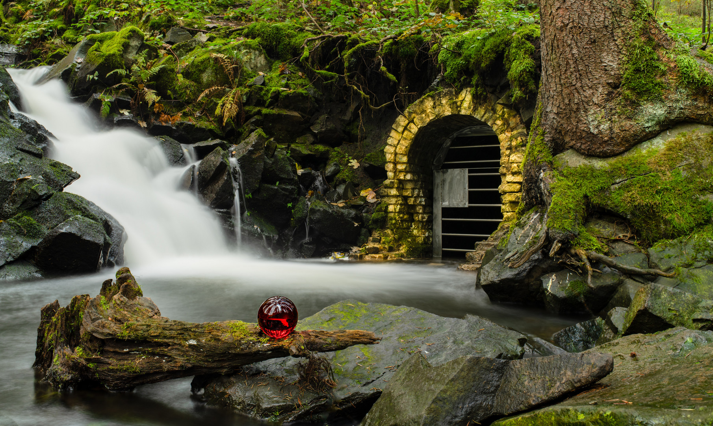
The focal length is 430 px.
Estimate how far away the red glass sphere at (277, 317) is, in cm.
216.6
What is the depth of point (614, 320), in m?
3.094
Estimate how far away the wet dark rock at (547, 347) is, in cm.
332.0
